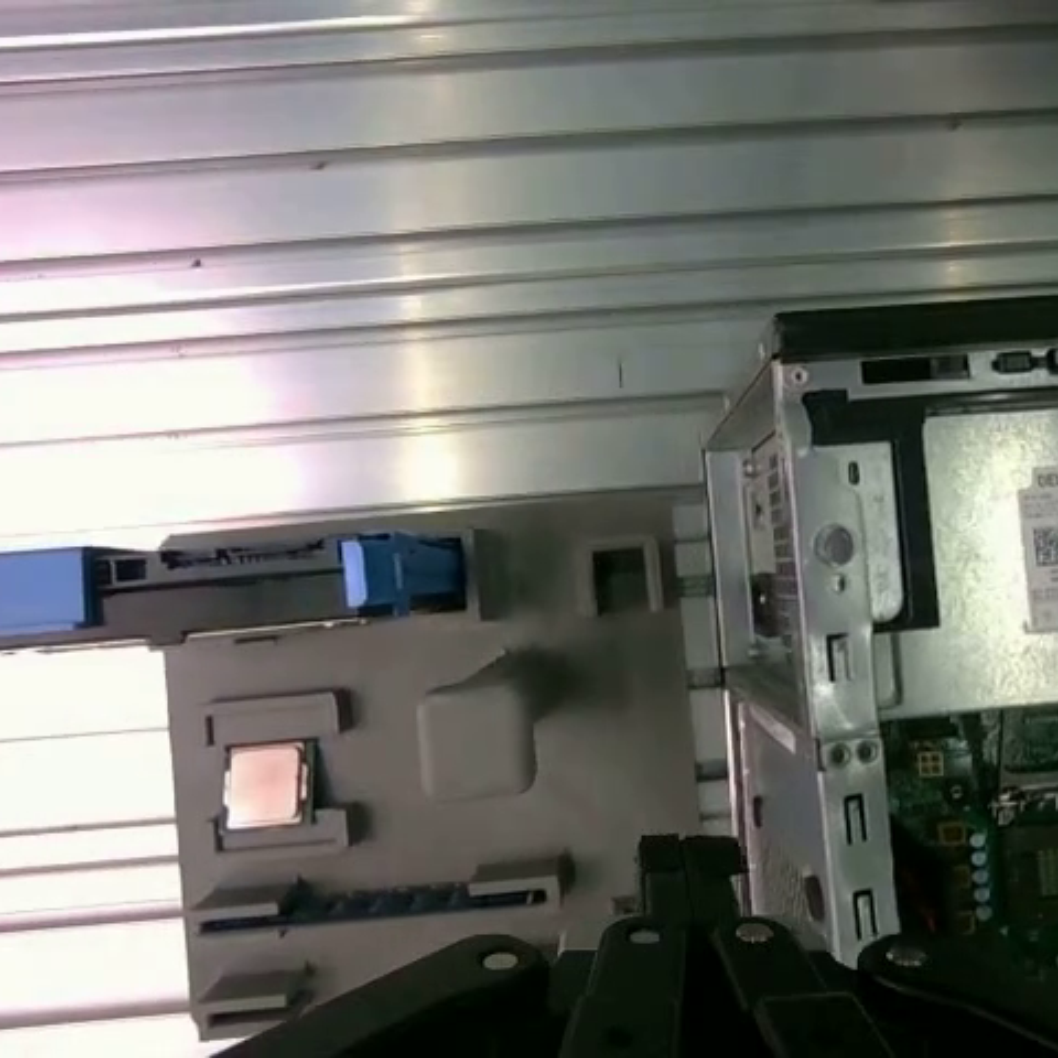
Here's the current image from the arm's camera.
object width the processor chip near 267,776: 3.5 cm
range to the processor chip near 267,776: 35.5 cm
